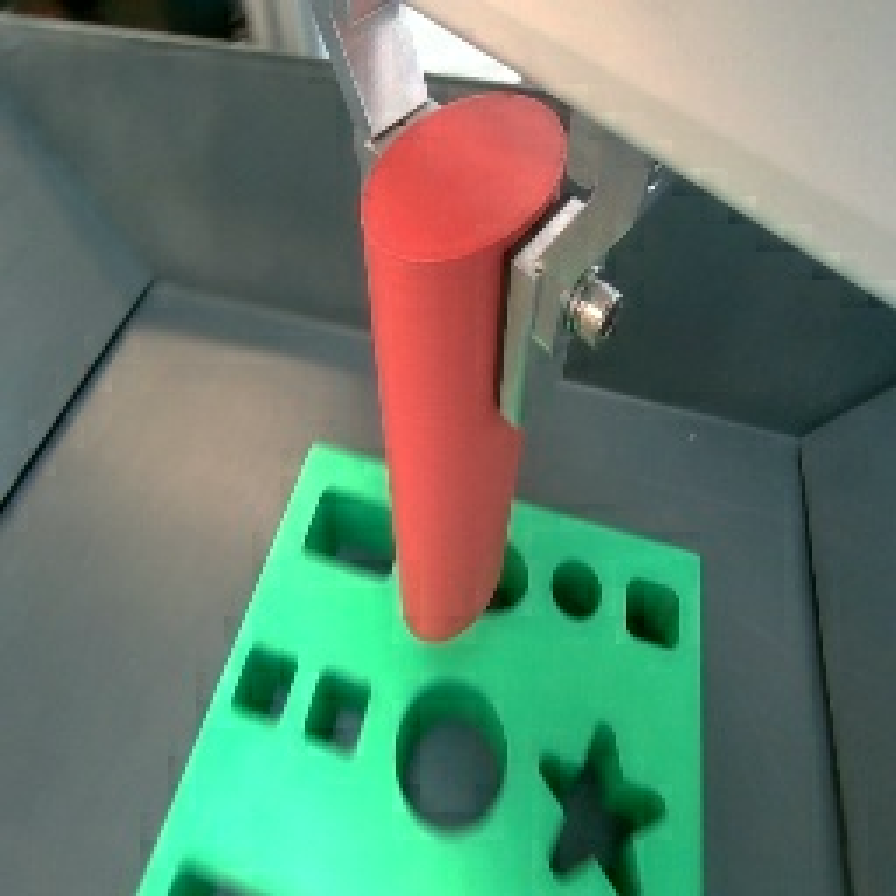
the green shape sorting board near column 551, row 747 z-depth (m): 0.25
